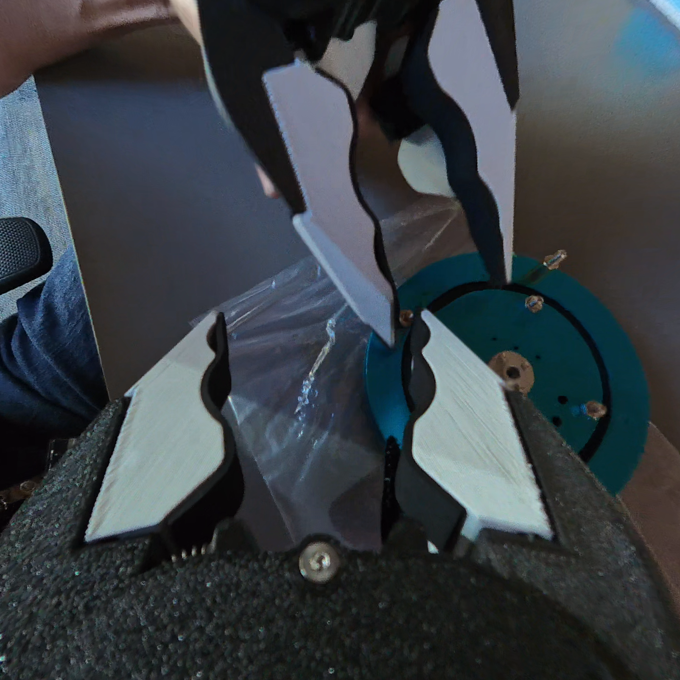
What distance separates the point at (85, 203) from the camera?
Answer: 0.195 metres.
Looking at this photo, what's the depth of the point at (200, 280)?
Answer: 0.184 metres.
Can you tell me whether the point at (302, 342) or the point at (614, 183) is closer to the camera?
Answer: The point at (302, 342).
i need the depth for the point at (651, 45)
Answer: 0.255 metres.
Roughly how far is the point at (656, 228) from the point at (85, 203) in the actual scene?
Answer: 0.334 metres.
